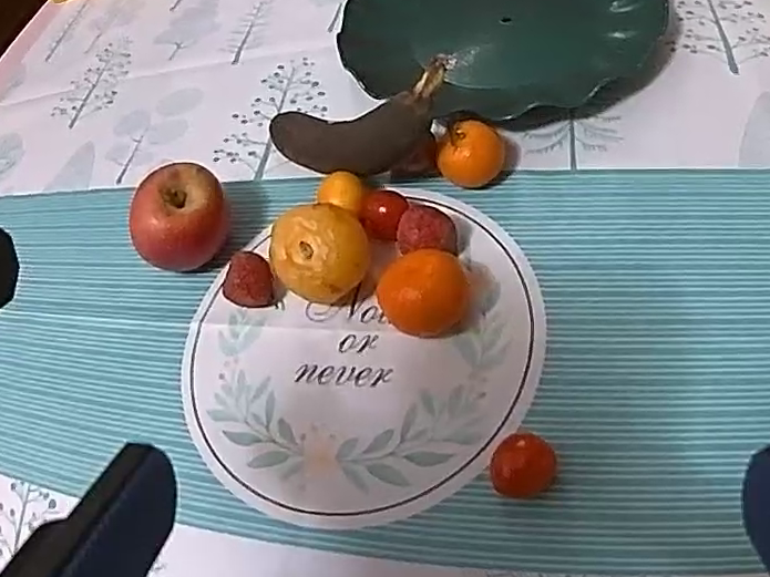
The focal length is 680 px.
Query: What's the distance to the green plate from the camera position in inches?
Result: Estimated at 19.3 inches.
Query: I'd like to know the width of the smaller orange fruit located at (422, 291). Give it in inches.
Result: My estimate is 1.8 inches.
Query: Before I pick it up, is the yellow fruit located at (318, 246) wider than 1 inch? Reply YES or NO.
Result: YES.
